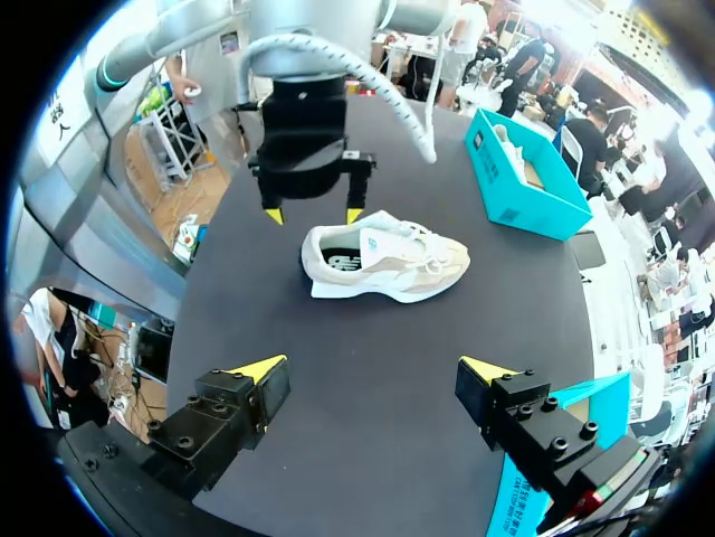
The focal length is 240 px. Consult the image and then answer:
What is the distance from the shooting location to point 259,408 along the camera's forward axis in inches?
2.85

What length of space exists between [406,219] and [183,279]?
758 mm

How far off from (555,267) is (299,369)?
25.11 inches

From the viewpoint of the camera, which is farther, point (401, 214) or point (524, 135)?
point (524, 135)

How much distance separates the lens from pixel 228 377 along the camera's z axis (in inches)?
2.77

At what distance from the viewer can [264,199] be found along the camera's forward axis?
25.1 centimetres

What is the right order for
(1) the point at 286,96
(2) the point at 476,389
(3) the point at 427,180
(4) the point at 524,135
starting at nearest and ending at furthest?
(2) the point at 476,389
(1) the point at 286,96
(3) the point at 427,180
(4) the point at 524,135

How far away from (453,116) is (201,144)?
83.47 inches

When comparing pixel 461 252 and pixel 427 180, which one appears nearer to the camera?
pixel 461 252

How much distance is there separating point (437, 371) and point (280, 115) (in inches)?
15.77

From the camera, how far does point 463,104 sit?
6.913ft

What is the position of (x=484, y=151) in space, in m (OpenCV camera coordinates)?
(0.299, -0.335, 0.524)

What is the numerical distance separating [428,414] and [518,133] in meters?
0.852

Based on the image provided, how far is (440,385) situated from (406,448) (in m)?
0.122

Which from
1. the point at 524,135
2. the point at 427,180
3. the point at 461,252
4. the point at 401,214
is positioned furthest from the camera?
the point at 524,135

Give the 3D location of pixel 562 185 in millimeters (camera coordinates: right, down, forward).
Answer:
(586, -280, 515)

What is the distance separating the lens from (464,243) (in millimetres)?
472

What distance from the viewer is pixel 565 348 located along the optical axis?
1.302 feet

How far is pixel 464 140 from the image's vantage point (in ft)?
2.164

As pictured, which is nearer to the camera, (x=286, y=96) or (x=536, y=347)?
(x=286, y=96)

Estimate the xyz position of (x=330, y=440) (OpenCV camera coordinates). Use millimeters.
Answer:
(-68, 256, 296)

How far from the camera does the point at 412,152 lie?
0.583 metres

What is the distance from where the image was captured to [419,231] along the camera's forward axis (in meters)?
0.354
